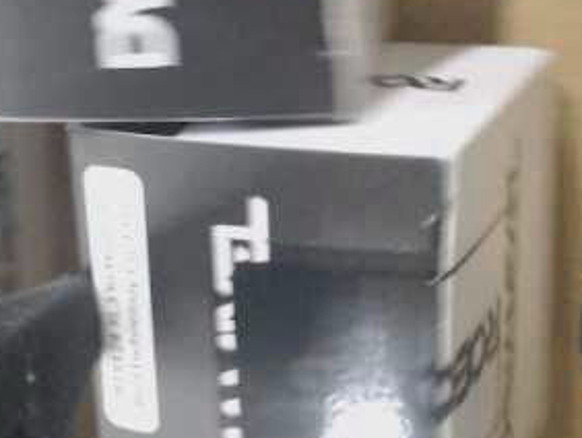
Question: Give me the range from the camera to pixel (209, 244). (Unit: m)
Answer: 0.166 metres.

Question: What depth does the camera see pixel (7, 151) at? (Unit: m)
Answer: 0.187 metres.

Question: Could you estimate how far pixel (422, 240) is from the camera? (Unit: m)
Answer: 0.158 metres.

Question: how far pixel (574, 34) from pixel (128, 129)
(Unit: m)
Answer: 0.074 metres.

Question: Straight-line distance, pixel (422, 240) to pixel (209, 244)? (Unit: m)
Answer: 0.026 metres.

Question: distance camera pixel (481, 246)
(Unit: m)
Answer: 0.169 metres.

Question: Relative to the camera, is pixel (128, 129) farther off than pixel (574, 34)?
Answer: Nope.

Question: In this photo, does pixel (393, 166) lie less than 0.07 metres from the point the shot was taken from?
Answer: Nope.

